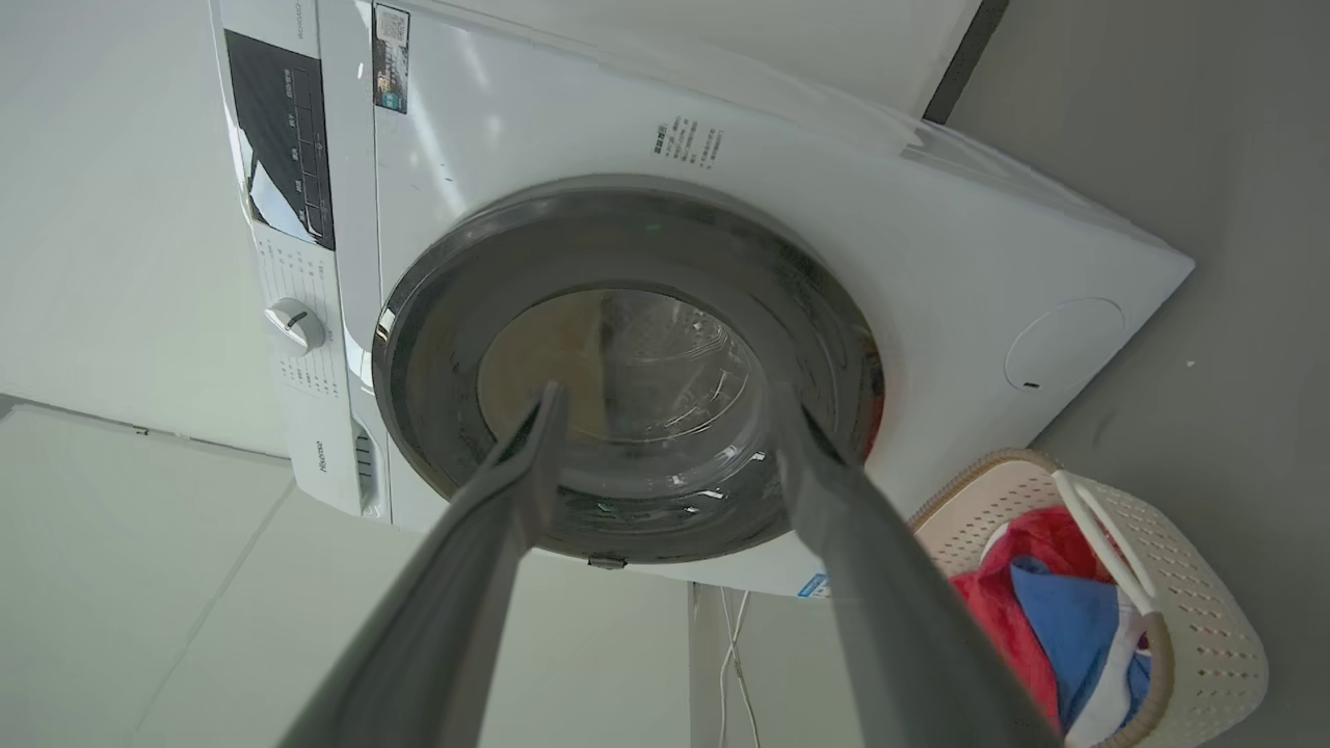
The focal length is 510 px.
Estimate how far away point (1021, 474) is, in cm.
46.7
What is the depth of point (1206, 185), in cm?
46.0
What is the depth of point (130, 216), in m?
1.049
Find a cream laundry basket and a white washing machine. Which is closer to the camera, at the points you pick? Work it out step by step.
Cream laundry basket: pixel (1207, 668), depth ~ 30.8 cm
White washing machine: pixel (648, 224), depth ~ 36.3 cm
Depths: 30.8 < 36.3
Answer: cream laundry basket
